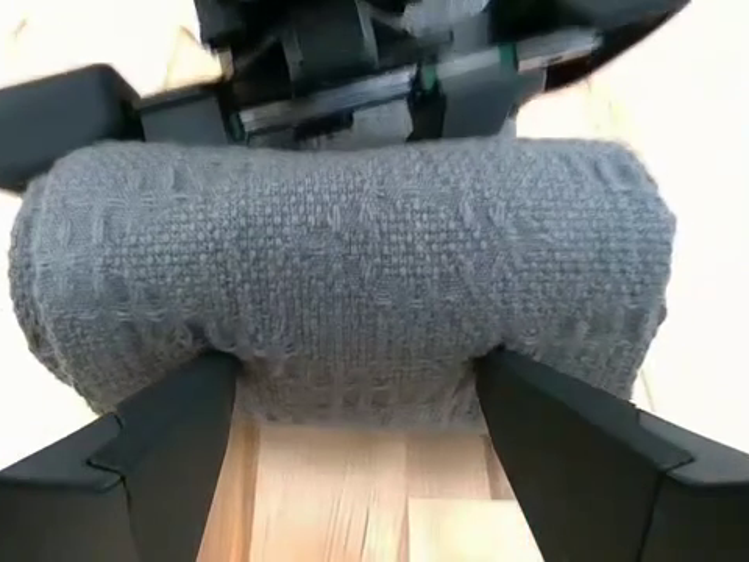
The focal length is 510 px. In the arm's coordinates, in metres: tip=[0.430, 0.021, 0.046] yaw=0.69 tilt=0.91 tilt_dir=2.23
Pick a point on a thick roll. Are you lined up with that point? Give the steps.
Thick roll: at (342, 267)
Going straight down, the gripper lands at: (366, 368)
Offset right in the image ≈ -0.007 m
Offset up in the image ≈ 0.010 m
Image right, in the arm's axes = (cos(yaw), sin(yaw)) = (cos(0.69), sin(0.69)) = (0.771, 0.637)
Image up, in the arm's axes = (-sin(yaw), cos(yaw)) = (-0.637, 0.771)
Move = offset right × image right + offset up × image up = -0.007 × (0.771, 0.637) + 0.010 × (-0.637, 0.771) = (-0.012, 0.003) m
Target = tip + move = (0.430, 0.021) + (-0.012, 0.003) = (0.418, 0.024) m
Distance to move = √((-0.012)² + 0.003²) = 0.012 m
Lined up (within 0.02 m)? 0.012 < 0.02, so yes
